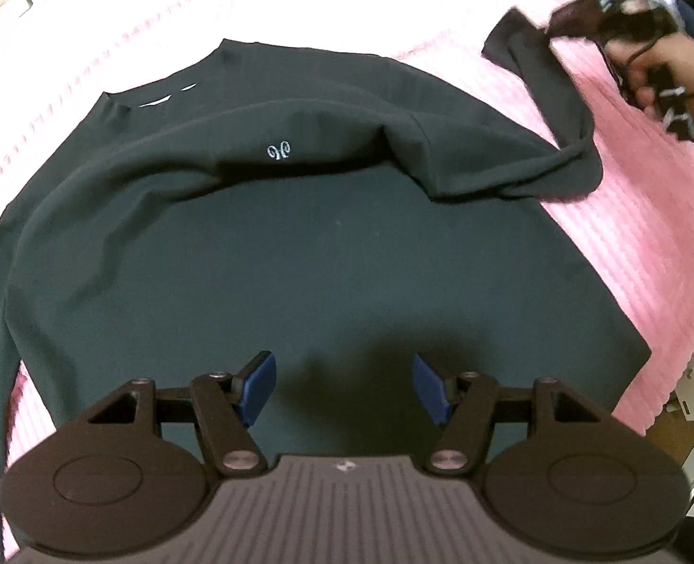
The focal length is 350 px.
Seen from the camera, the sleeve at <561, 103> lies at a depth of 0.326 meters.
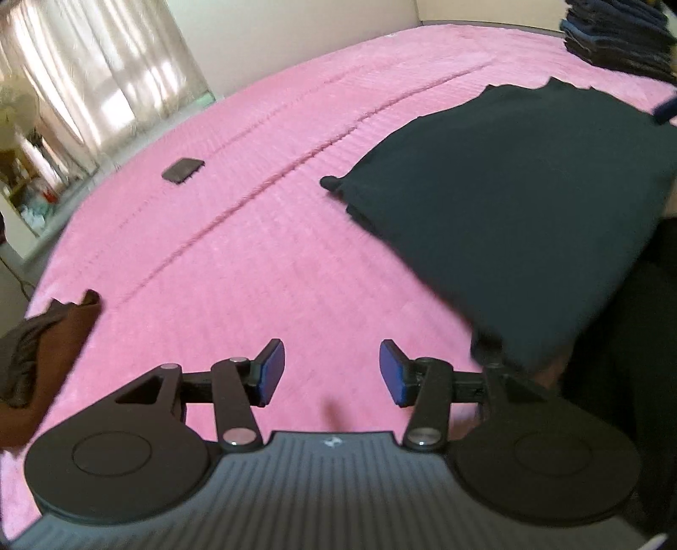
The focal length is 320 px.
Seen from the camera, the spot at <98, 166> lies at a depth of 1.543 meters.
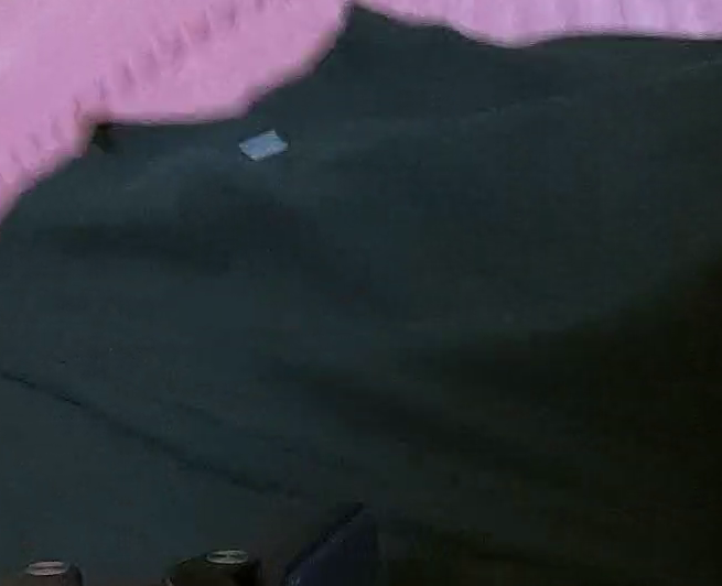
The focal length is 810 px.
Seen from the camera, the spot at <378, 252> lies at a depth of 0.194 meters.
